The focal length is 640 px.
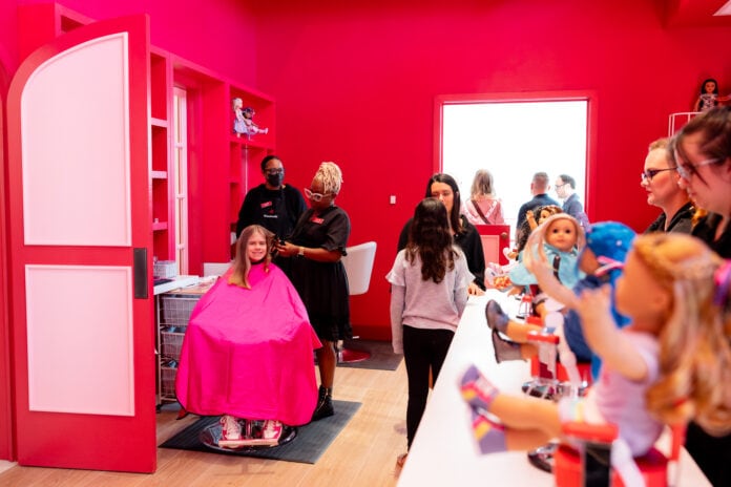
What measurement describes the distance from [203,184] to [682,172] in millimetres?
4511

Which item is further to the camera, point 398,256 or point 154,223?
point 154,223

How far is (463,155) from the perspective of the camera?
22.8ft

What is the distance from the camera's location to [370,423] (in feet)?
12.4

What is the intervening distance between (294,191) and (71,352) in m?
2.28

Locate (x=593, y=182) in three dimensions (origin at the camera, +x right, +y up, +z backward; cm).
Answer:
(204, 55, -567)

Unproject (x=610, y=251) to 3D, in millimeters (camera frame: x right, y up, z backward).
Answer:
(405, -13, -1051)

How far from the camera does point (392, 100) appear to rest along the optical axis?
237 inches

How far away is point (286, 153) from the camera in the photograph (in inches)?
247

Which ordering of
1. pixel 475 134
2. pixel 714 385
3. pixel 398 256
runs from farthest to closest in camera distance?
pixel 475 134 → pixel 398 256 → pixel 714 385

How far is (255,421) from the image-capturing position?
11.4ft

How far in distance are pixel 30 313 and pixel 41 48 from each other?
1267mm

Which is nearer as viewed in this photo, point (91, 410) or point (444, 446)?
point (444, 446)

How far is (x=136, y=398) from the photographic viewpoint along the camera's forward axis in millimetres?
3029

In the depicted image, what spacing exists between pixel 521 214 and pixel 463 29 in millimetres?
2189

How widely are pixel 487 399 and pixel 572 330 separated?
36 centimetres

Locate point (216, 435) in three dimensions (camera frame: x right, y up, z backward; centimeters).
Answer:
(-81, -105, -347)

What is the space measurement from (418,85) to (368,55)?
1.87 feet

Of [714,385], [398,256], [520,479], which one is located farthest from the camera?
[398,256]

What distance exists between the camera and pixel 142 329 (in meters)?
3.01

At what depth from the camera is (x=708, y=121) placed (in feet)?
3.22

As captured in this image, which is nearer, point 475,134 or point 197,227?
point 197,227

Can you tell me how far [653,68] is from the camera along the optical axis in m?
5.49
